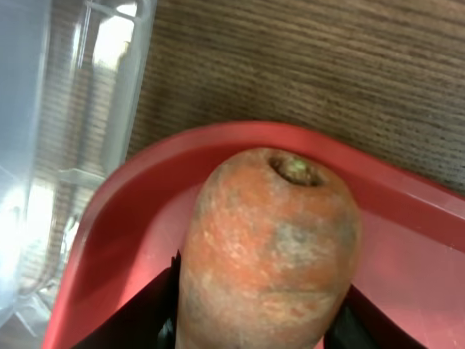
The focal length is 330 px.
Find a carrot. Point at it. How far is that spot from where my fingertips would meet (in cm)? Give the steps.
Where the fingertips would meet: at (250, 284), depth ≈ 9.5 cm
Carrot: at (271, 245), depth ≈ 6.1 cm
Forward = object depth - fingertip depth = 6.1 - 9.5 = -3.4 cm
Right of the fingertips ≈ 0.4 cm
Down from the fingertips ≈ -1.9 cm
Total distance = √(forward² + right² + down²) = √((-3.4)² + 0.4² + (-1.9)²) = 3.9 cm
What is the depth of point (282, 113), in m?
0.093
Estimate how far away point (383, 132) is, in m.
0.092
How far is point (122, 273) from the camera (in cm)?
10.5
